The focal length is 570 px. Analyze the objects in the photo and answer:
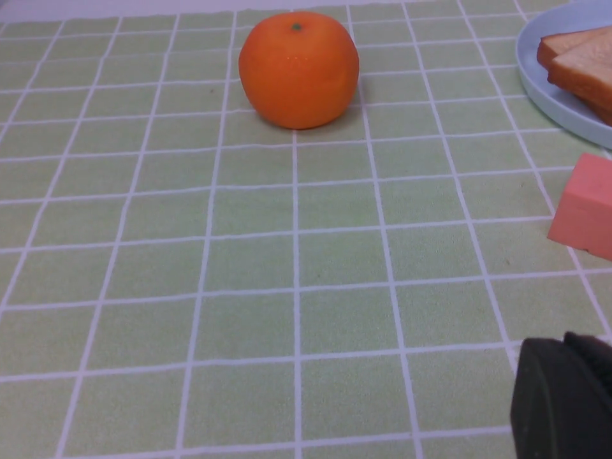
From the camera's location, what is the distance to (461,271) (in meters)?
0.287

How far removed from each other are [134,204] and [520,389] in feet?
0.879

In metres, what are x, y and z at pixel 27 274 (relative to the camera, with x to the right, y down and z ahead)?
(-0.141, 0.023, 0.302)

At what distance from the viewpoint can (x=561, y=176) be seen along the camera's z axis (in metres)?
0.332

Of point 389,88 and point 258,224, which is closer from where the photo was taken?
point 258,224

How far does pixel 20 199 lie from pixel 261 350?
0.180m

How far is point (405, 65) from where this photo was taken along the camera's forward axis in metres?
0.426

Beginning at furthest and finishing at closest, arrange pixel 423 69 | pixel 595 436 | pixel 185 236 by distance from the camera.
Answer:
pixel 423 69
pixel 185 236
pixel 595 436

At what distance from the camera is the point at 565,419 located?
0.287 ft

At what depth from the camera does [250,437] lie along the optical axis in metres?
0.234

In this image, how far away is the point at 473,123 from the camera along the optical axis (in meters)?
0.372

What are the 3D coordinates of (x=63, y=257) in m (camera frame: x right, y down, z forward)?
(-0.126, 0.015, 0.309)

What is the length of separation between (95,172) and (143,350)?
13.7 centimetres

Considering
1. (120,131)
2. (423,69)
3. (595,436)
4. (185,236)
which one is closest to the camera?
(595,436)

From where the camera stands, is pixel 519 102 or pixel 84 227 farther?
pixel 519 102

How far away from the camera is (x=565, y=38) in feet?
1.300

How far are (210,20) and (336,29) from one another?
0.172 metres

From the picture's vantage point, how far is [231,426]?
23.8cm

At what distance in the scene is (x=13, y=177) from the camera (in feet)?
1.172

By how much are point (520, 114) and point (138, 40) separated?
298 millimetres

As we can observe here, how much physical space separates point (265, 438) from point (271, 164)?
173 millimetres

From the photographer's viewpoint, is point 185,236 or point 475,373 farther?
point 185,236

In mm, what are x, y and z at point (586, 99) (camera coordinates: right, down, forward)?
(179, -83, 362)
